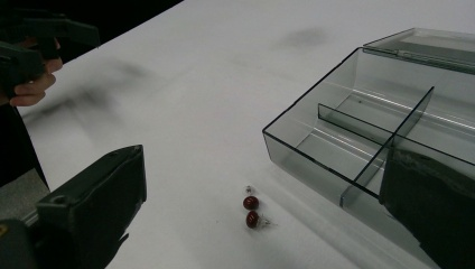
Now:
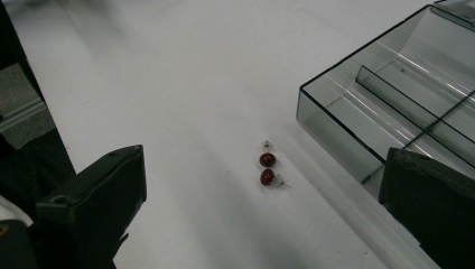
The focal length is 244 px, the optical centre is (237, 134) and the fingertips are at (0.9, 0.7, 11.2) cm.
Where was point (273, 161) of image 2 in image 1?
[256, 203]
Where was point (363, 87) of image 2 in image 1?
[328, 123]
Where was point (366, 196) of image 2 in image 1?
[351, 220]
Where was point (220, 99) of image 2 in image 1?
[203, 156]
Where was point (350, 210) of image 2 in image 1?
[338, 236]
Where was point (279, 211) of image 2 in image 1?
[269, 251]
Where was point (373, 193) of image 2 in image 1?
[355, 215]
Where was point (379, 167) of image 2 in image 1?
[348, 187]
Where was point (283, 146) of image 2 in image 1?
[265, 187]
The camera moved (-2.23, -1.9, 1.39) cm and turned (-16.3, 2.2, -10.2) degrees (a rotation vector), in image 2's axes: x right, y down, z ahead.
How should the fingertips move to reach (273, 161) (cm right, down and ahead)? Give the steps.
Match in image 1: (256, 203)
Lens distortion: small
Without the rotation = (256, 203) rotated by (16.3, -2.2, 10.2) degrees = (240, 133)
Shift in x = 240 - 273 = -33 px
Pixels from centre = 240 - 237 = 3 px
Depth = (focal length * move right - pixels from centre * move ahead) / shift = (244 * (-2.23) - 3 * 1.39) / (-33) = (-544.12 - 4.17) / (-33) = -548.29 / (-33) = 16.6 cm
Right of the camera = (x - centre x) * depth / focal length = (273 - 237) * 16.6 / 244 = 2.4 cm
Down from the camera = (y - centre y) * depth / focal length = (161 - 134) * 16.6 / 244 = 1.8 cm
Offset = (right, down, depth) - fingertips = (2.4, 1.8, 16.6) - (0.9, 0.7, 11.2) = (1.5, 1.1, 5.4) cm
Between the fingers? no
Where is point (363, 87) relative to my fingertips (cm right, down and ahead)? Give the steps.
Match in image 1: (328, 123)
Lens distortion: small
Without the rotation = (328, 123) rotated by (16.3, -2.2, 10.2) degrees = (328, 68)
Shift in x = 328 - 363 = -35 px
Pixels from centre = 328 - 237 = 91 px
Depth = (focal length * move right - pixels from centre * move ahead) / shift = (244 * (-2.23) - 91 * 1.39) / (-35) = (-544.12 - 126.49) / (-35) = -670.61 / (-35) = 19.2 cm
Right of the camera = (x - centre x) * depth / focal length = (363 - 237) * 19.2 / 244 = 9.9 cm
Down from the camera = (y - centre y) * depth / focal length = (87 - 134) * 19.2 / 244 = -3.7 cm
Offset = (right, down, depth) - fingertips = (9.9, -3.7, 19.2) - (0.9, 0.7, 11.2) = (9.0, -4.4, 8.0) cm
Between the fingers? no
